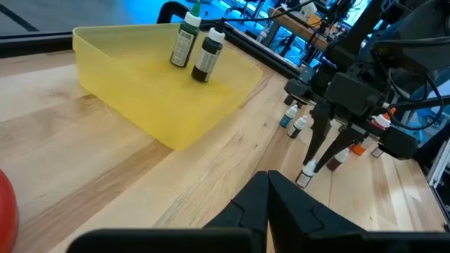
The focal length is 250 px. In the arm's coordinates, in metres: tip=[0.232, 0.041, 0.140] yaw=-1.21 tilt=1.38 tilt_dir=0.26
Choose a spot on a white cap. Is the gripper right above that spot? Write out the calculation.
White cap: at (216, 35)
Going straight down, the gripper lands: below the image
Offset right in the image ~ -0.055 m
Offset up in the image ~ 0.369 m
Image right, in the arm's axes = (cos(yaw), sin(yaw)) = (cos(-1.21), sin(-1.21)) = (0.353, -0.936)
Image up, in the arm's axes = (-sin(yaw), cos(yaw)) = (0.936, 0.353)
Move = offset right * image right + offset up * image up = -0.055 * (0.353, -0.936) + 0.369 * (0.936, 0.353) = (0.326, 0.182) m
Goal = tip + move = (0.232, 0.041) + (0.326, 0.182) = (0.558, 0.223) m
Length of the move = sqrt(0.326**2 + 0.182**2) = 0.373 m
Lined up (within 0.02 m)? 0.373 >= 0.02, so no
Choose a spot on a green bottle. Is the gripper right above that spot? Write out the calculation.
Green bottle: at (189, 27)
Going straight down, the gripper lands: below the image
Offset right in the image ~ -0.105 m
Offset up in the image ~ 0.388 m
Image right, in the arm's axes = (cos(yaw), sin(yaw)) = (cos(-1.21), sin(-1.21)) = (0.353, -0.936)
Image up, in the arm's axes = (-sin(yaw), cos(yaw)) = (0.936, 0.353)
Move = offset right * image right + offset up * image up = -0.105 * (0.353, -0.936) + 0.388 * (0.936, 0.353) = (0.326, 0.235) m
Goal = tip + move = (0.232, 0.041) + (0.326, 0.235) = (0.558, 0.276) m
Length of the move = sqrt(0.326**2 + 0.235**2) = 0.402 m
Lined up (within 0.02 m)? 0.402 >= 0.02, so no
